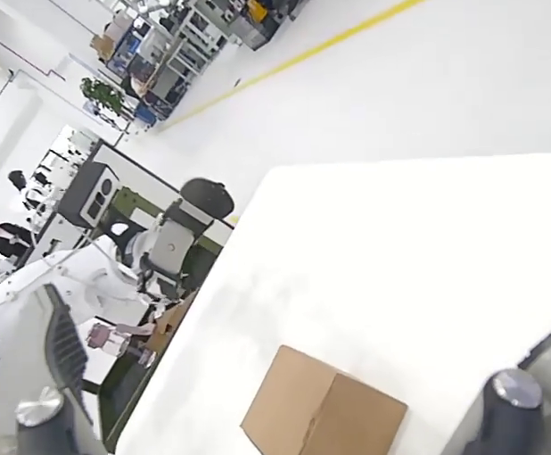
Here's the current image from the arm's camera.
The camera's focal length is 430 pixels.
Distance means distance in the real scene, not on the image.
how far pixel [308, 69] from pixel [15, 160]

4.71 metres

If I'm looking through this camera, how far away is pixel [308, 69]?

3.06 metres

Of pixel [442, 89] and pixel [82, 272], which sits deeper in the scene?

pixel [442, 89]

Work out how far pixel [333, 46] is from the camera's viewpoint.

2.88 metres

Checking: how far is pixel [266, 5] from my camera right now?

3.69 metres

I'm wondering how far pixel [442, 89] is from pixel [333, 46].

1.44 metres

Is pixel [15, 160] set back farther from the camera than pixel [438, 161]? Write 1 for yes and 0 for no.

1

